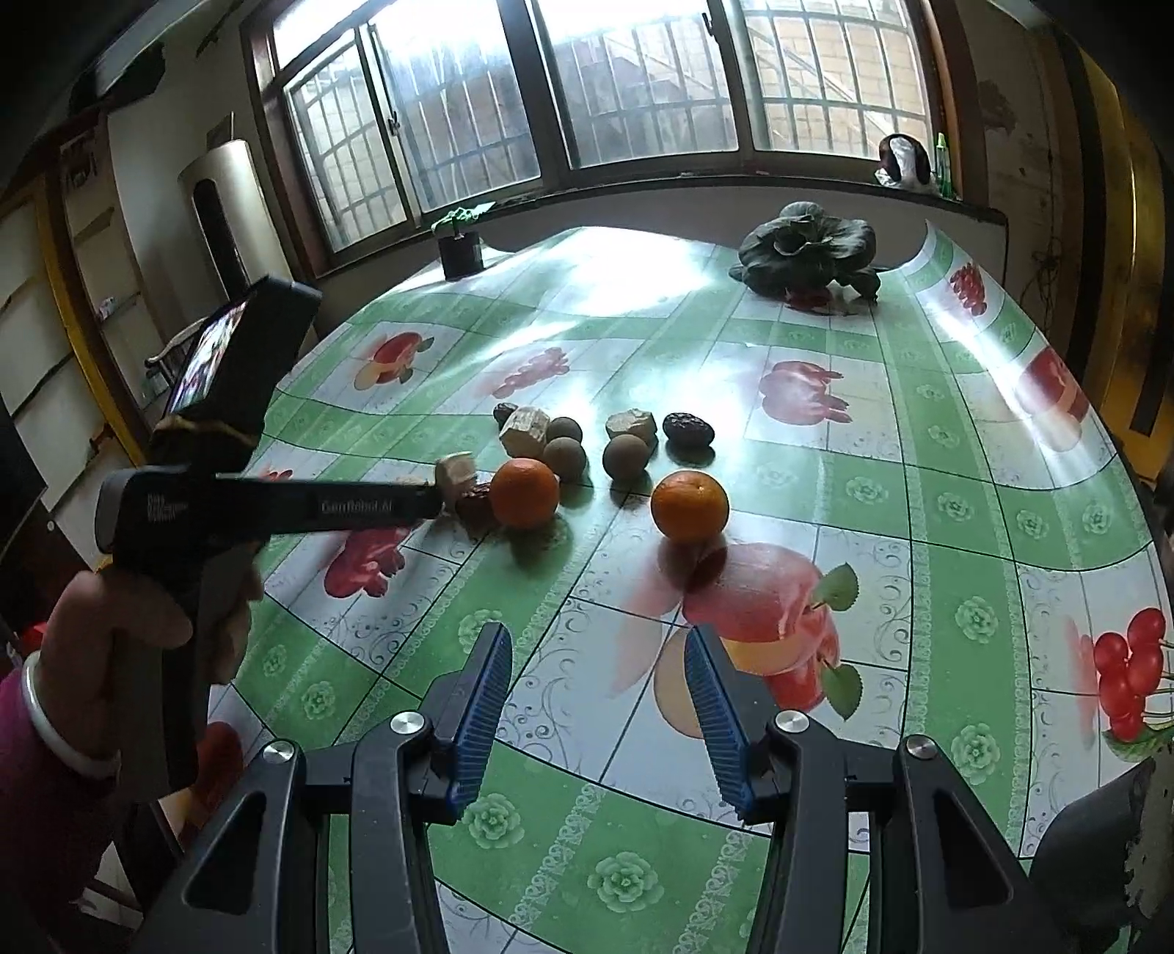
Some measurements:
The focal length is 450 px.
In a camera frame with z pointing forward, is the z-offset from the small orange @ [690, 507] to the phone negative or positive? Answer in JSON.
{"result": "negative"}
If the arm must stay on the far side of the phone from the small orange @ [690, 507], which side of the phone should it be on, right or left? Answer in JSON.
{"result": "left"}
Dragging the phone to the right in the image: toward the centre or away from the centre? Answer in JSON.
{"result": "toward the centre"}
Which side of the photo, bottom or top, should a crop start from so that the small orange @ [690, 507] disappears before the phone? Answer in JSON.
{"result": "bottom"}
Were the two exactly the same model, which would appear bigger in this gripper's view, the small orange @ [690, 507] or the phone? Answer in JSON.
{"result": "the phone"}
